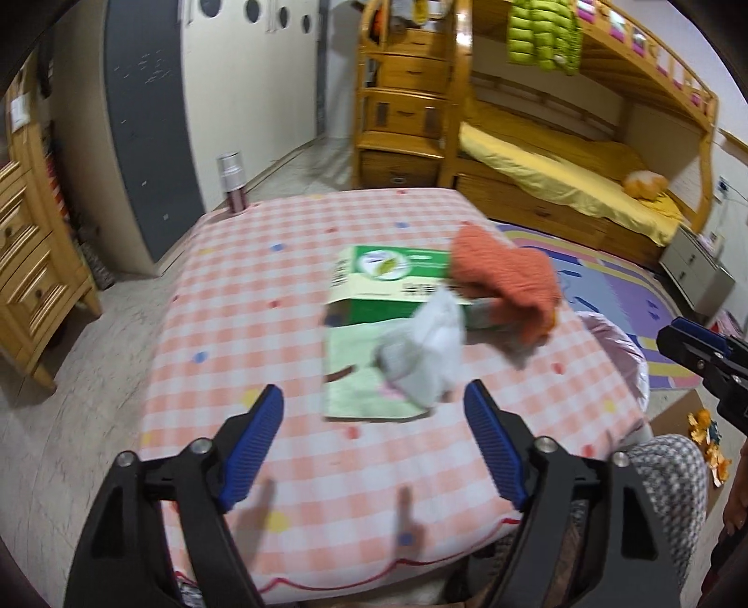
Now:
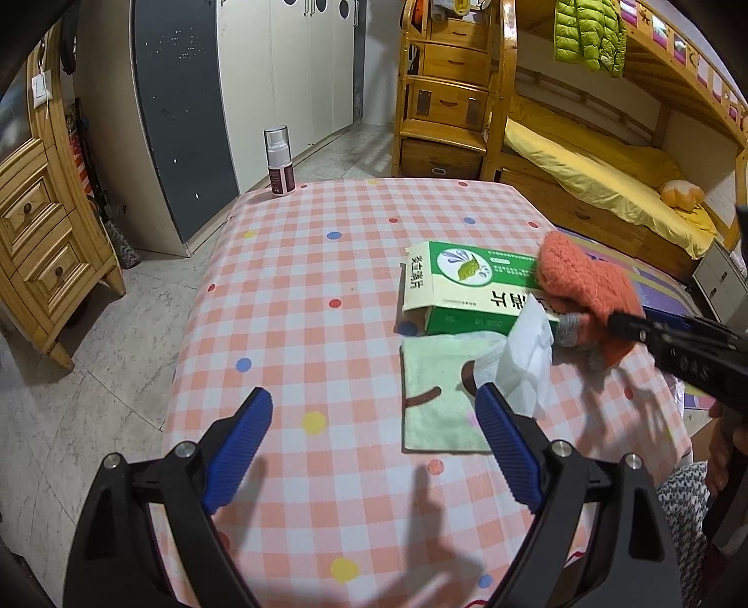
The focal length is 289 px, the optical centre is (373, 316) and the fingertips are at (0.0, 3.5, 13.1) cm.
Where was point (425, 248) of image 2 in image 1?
[351, 252]
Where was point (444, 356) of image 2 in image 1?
[359, 340]
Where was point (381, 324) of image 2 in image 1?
[311, 318]
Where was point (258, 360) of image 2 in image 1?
[211, 353]
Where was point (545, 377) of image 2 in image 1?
[452, 353]
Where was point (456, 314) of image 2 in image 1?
[372, 305]
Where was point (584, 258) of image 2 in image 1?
[499, 247]
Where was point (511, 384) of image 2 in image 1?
[414, 359]
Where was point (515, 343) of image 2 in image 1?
[416, 324]
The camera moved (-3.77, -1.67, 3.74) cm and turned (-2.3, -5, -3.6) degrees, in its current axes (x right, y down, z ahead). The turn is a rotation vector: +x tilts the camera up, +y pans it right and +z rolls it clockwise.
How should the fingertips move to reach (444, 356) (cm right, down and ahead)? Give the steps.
Match in image 1: (359, 340)
Lens distortion: small
Corrected for the turn = (359, 340) rotated by (2.3, 5, 3.6) degrees = (383, 328)
Shift in x = 383 − 444 = -61 px
Pixels from centre = 383 − 373 = 10 px
Depth = (focal length × move right − pixels from centre × move ahead) / shift = (289 × (-3.77) − 10 × 3.74) / (-61) = (-1089.53 − 37.4) / (-61) = -1126.93 / (-61) = 18.5 cm
Right of the camera ≈ 4.7 cm
Down from the camera ≈ 2.6 cm
Offset = (right, down, depth) − fingertips = (4.7, 2.6, 18.5) − (0.0, 3.5, 13.1) = (4.7, -0.9, 5.4) cm
Is that point where the fingertips would close? no
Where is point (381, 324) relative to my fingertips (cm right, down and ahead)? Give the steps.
Match in image 1: (311, 318)
Lens distortion: small
Corrected for the turn = (311, 318) rotated by (2.3, 5, 3.6) degrees = (337, 303)
Shift in x = 337 − 381 = -44 px
Pixels from centre = 337 − 373 = -36 px
Depth = (focal length × move right − pixels from centre × move ahead) / shift = (289 × (-3.77) − (-36) × 3.74) / (-44) = (-1089.53 − (-134.64)) / (-44) = -954.89 / (-44) = 21.7 cm
Right of the camera = (x − centre x) × depth / focal length = (381 − 373) × 21.7 / 289 = 0.6 cm
Down from the camera = (y − centre y) × depth / focal length = (324 − 316) × 21.7 / 289 = 0.6 cm
Offset = (right, down, depth) − fingertips = (0.6, 0.6, 21.7) − (0.0, 3.5, 13.1) = (0.6, -2.9, 8.6) cm
Is that point where the fingertips would close? no
